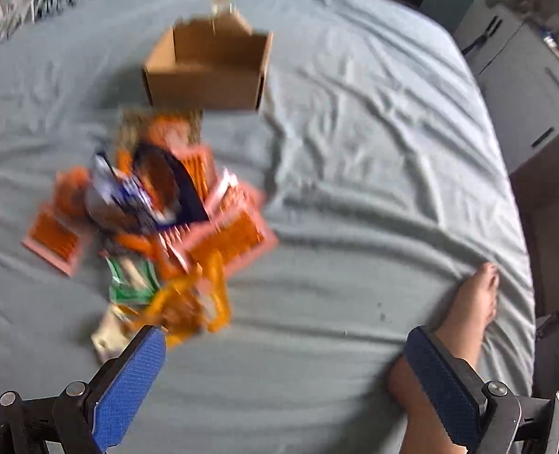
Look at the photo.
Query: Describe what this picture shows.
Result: A gripper is held over a rumpled sheet with a pile of colourful packets and an open box on it, and a person's bare foot is visible to one side.
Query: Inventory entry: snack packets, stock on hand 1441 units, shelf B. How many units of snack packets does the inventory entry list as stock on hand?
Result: The entry lists 1441 units on hand.
Query: In this photo, does the yellow packet at (189, 306) lie less than 70 centimeters from the point the shot was taken from? Return a boolean.
Result: true
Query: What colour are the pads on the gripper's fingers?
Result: Blue
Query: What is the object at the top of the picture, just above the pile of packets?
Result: It is an open cardboard box.
